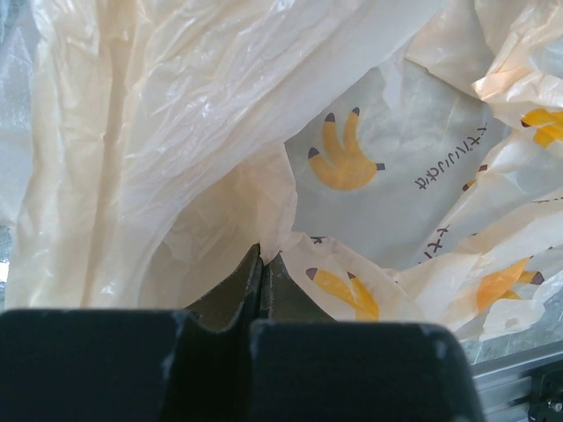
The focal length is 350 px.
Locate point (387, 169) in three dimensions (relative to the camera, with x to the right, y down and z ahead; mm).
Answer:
(84, -35, 270)

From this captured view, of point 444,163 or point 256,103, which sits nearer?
point 256,103

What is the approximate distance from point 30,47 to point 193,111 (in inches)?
3.88

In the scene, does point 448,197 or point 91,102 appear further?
point 448,197

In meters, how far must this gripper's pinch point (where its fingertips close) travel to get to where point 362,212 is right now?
0.140

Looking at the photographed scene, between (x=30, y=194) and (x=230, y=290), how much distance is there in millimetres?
161

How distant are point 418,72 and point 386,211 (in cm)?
10.8

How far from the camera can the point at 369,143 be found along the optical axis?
0.866 ft

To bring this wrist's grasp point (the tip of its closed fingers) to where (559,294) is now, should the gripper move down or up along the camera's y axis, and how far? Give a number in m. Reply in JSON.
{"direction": "down", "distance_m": 0.067}

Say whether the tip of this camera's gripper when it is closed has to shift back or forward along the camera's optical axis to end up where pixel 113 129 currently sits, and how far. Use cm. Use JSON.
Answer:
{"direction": "forward", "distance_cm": 3.3}

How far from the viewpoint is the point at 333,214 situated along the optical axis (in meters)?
0.264

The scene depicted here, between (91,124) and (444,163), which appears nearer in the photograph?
(91,124)

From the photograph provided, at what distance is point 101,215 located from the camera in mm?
185

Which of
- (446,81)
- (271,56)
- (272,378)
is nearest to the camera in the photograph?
(272,378)

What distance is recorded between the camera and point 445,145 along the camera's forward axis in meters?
0.275

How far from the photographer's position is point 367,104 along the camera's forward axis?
0.255 metres

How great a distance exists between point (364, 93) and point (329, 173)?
63 millimetres

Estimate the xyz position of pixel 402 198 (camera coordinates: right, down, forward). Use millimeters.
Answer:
(97, -12, 272)

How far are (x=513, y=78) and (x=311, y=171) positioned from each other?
0.154 meters

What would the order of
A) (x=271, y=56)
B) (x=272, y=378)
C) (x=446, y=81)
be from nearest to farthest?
(x=272, y=378) < (x=271, y=56) < (x=446, y=81)

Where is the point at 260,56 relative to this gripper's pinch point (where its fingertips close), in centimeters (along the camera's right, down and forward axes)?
(-0.4, -9.4, 1.8)

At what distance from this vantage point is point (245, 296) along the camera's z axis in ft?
0.301

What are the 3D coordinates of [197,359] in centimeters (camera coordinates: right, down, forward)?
(-1.1, 1.9, 4.5)

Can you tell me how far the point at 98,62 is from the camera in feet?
0.594

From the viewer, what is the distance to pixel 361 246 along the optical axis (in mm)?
267

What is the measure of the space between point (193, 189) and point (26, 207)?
99 mm

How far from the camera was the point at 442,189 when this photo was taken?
0.274m
